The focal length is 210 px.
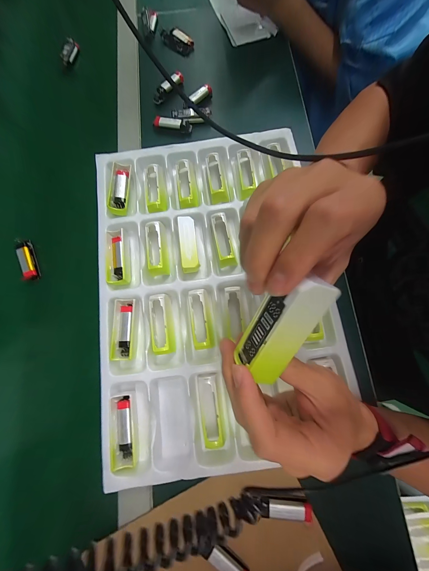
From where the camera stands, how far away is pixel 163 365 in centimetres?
28.9

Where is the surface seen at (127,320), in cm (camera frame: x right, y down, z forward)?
(-11.8, 4.8, 28.9)

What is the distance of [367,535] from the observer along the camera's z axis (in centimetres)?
27.5

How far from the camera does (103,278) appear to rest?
30.2cm

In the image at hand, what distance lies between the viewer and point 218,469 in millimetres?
249

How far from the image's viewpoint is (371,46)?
33.8cm

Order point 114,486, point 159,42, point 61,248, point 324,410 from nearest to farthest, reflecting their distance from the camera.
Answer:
point 324,410
point 114,486
point 159,42
point 61,248

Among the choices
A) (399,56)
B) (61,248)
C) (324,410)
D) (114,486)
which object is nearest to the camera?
(324,410)

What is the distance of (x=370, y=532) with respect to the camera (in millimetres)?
278

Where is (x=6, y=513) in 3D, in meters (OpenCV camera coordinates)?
(-0.554, 0.607, 0.565)

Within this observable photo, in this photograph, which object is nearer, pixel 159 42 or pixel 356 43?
pixel 356 43

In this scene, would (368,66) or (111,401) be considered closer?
(111,401)

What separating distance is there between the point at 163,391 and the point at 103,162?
360mm

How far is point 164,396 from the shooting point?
0.934 ft

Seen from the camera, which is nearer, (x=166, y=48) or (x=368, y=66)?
(x=368, y=66)

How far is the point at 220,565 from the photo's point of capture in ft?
0.757

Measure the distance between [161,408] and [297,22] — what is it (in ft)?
2.162

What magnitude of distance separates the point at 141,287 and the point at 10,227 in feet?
2.614

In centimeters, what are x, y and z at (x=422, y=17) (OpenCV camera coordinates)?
(31.6, -40.6, 32.2)

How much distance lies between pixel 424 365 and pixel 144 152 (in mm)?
463

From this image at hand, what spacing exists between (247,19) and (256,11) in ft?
0.059

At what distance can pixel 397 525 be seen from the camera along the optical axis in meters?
0.276

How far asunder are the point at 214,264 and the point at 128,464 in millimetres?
273
